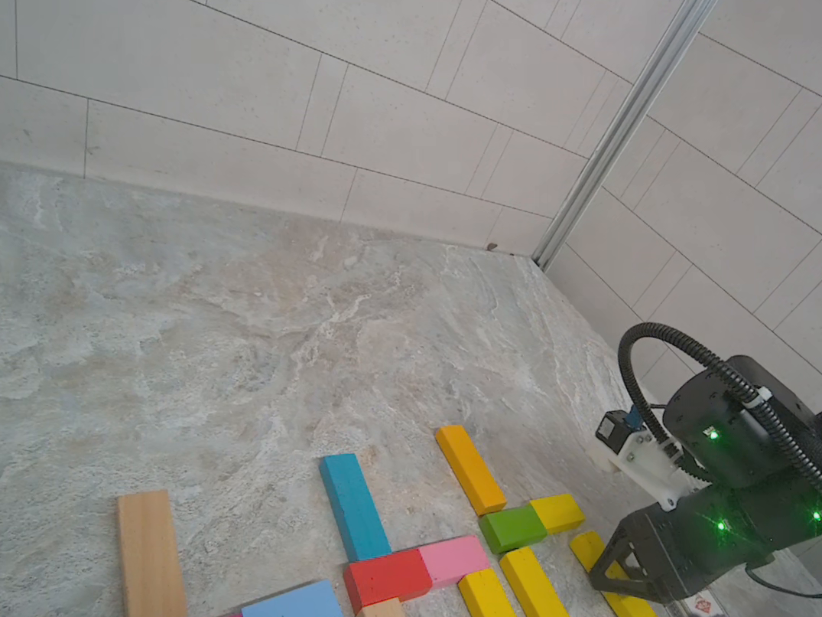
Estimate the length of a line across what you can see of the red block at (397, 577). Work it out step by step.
Physical span ≈ 6.2 cm
Edges: (347, 589), (427, 570)
Span in pixels = sqrt((427 - 347)^2 + (589 - 570)^2) = 82 px
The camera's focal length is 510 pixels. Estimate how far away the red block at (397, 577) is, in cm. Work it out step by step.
Distance = focal length * physical span / span in pixels = 510 * 6.2 / 82 = 38.6 cm
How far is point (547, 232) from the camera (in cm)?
103.7
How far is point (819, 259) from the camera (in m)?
0.714
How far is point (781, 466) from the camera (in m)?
0.346
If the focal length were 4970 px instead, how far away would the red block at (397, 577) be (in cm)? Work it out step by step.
Distance = focal length * physical span / span in pixels = 4970 * 6.2 / 82 = 375.8 cm
